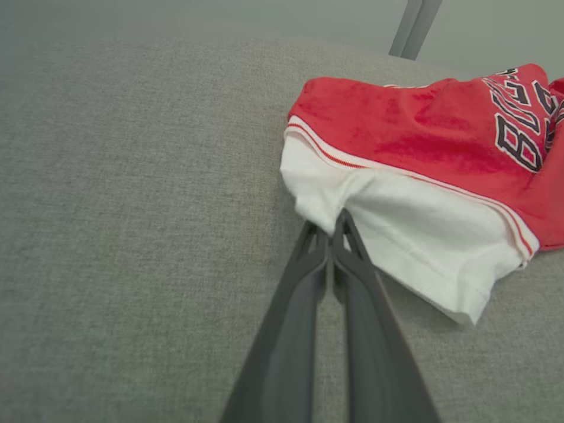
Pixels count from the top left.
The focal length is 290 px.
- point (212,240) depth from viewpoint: 14.4 cm
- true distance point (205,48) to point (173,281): 22.2 cm
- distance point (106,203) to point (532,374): 22.1 cm
